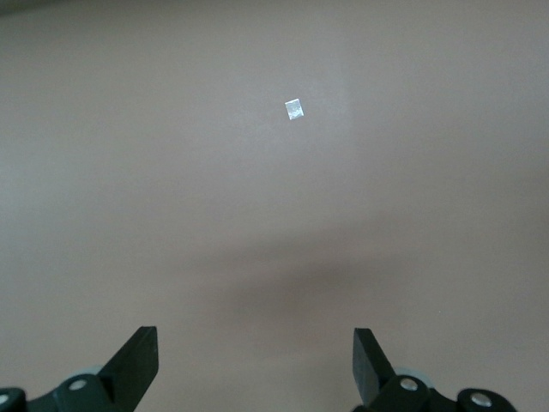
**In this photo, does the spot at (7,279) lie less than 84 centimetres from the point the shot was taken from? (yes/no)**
yes

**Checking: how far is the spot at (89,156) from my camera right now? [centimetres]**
57.4 centimetres from the camera.

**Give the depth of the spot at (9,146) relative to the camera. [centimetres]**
57.5 centimetres from the camera.

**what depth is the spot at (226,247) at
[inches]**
The camera is 23.2 inches from the spot at (226,247).

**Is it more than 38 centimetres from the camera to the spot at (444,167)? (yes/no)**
yes

